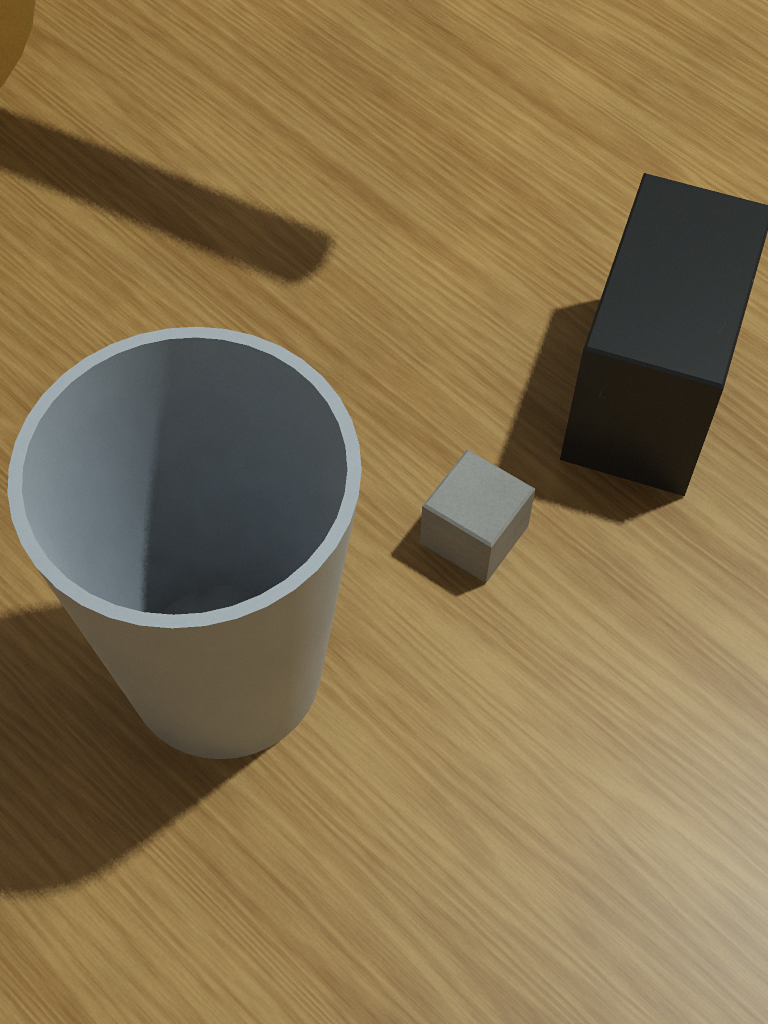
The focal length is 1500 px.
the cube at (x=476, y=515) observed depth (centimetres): 40.7
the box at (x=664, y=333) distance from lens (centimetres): 39.6
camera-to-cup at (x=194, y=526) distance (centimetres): 39.2
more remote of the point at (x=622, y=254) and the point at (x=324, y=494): point at (x=622, y=254)
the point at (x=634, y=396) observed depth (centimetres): 40.4
